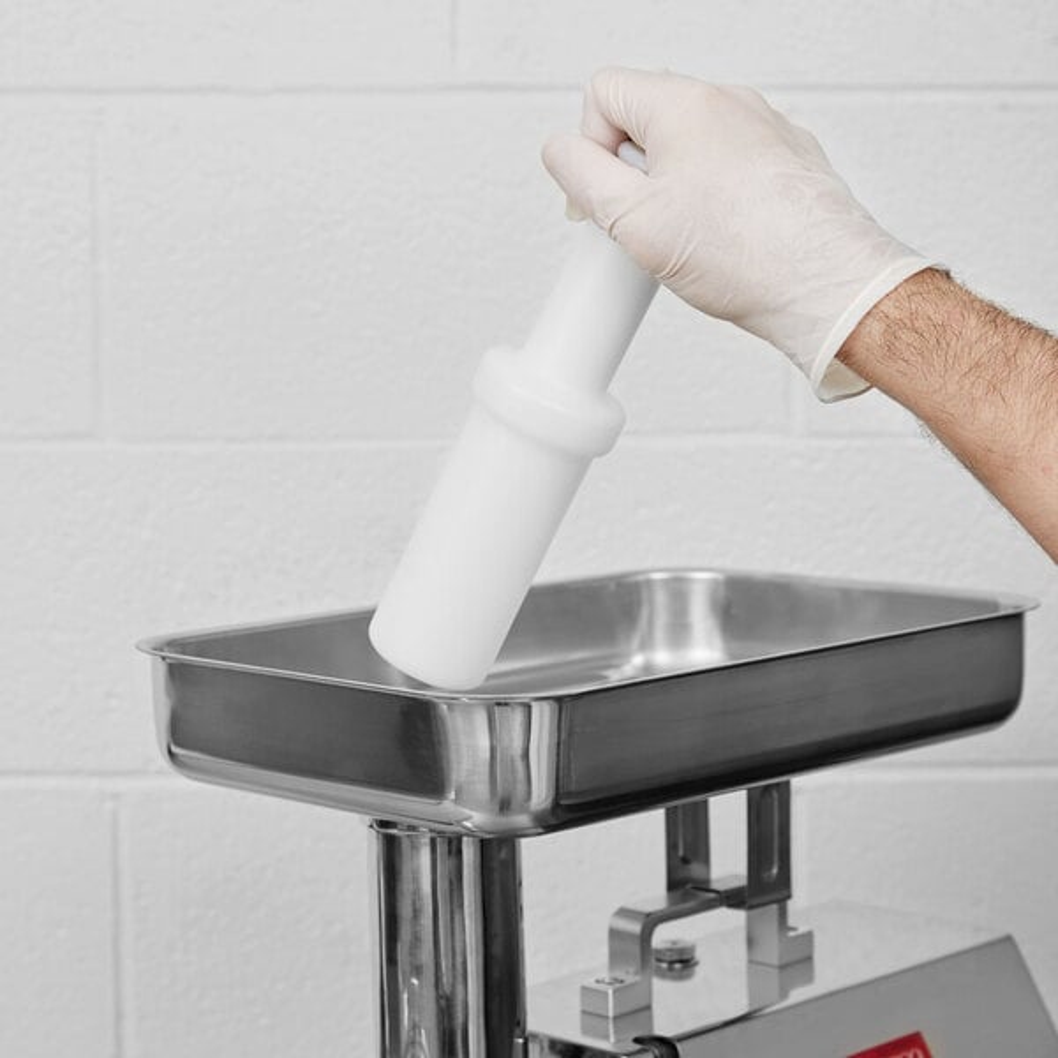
### Which object is longer along its longest side, the stainless steel tray or the glove cuff? Reply in plain English.
The stainless steel tray, I'd say.

### How far away from the viewer does the glove cuff sit (m)? Reply in plain English.
Approximately 1.28 m.

### Please estimate the real-world length of the white plastic pusher, taking its longest visible dimension. In m, please. Reply in plain English.
Best guess, 0.24 m.

### For my lab report, what is the width of the white latex glove (m)? Reply in plain English.
That'd be about 0.09 m.

### Before I pick it up, is the white plastic pusher wider than 0.1 m? Reply YES or NO.
NO

